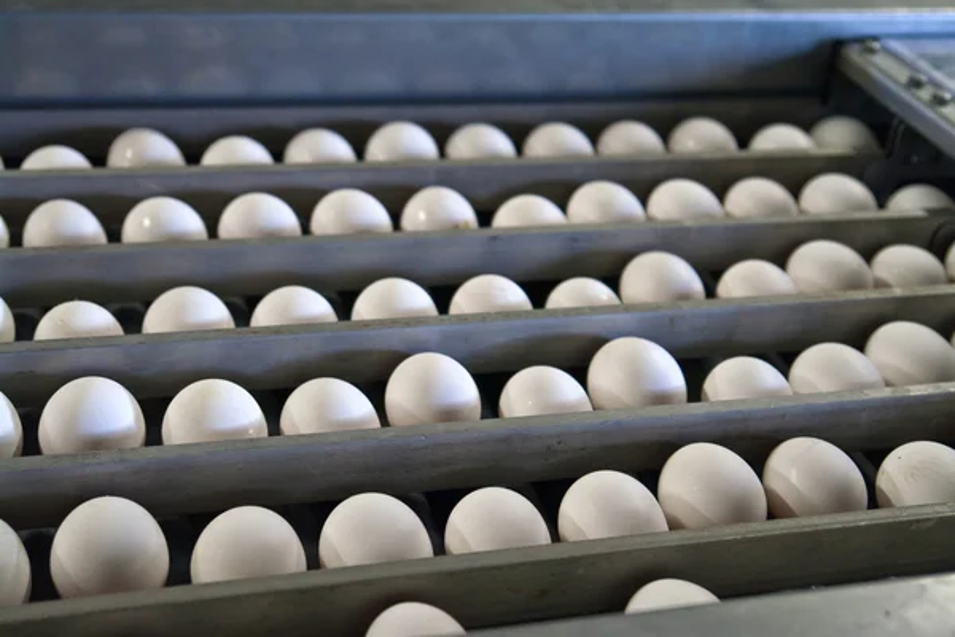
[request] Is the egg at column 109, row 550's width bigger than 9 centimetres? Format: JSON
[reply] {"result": false}
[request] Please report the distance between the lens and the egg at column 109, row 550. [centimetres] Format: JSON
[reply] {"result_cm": 64.8}
